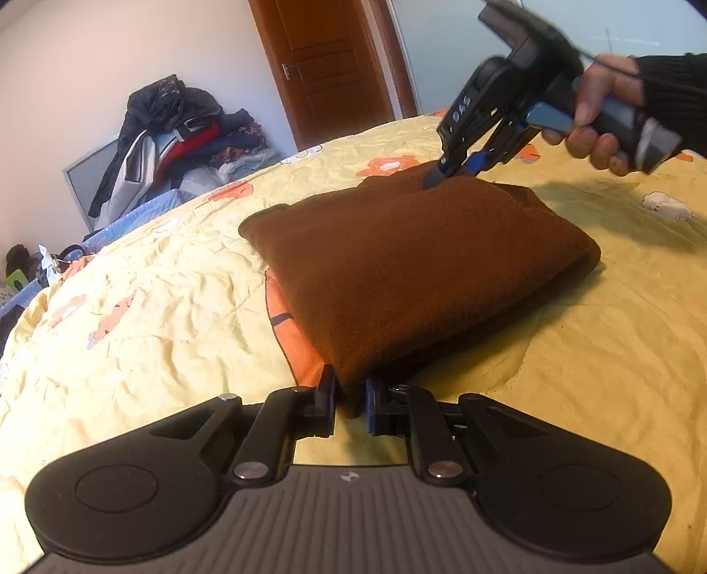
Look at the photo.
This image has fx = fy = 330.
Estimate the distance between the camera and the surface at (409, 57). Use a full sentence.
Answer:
In this image, the depth of the surface at (409, 57) is roughly 4.4 feet.
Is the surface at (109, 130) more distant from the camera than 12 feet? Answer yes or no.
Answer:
no
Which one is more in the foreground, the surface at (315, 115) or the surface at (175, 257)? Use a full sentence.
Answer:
Out of the surface at (315, 115) and the surface at (175, 257), closest to the camera is the surface at (175, 257).
